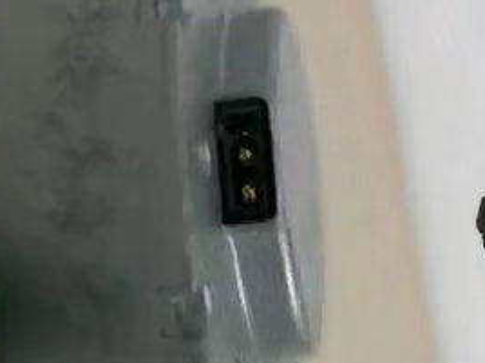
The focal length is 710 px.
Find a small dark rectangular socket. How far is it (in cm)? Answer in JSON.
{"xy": [241, 159], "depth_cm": 8.1}
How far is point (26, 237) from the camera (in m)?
0.08
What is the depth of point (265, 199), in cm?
8.0
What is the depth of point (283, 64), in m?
0.09
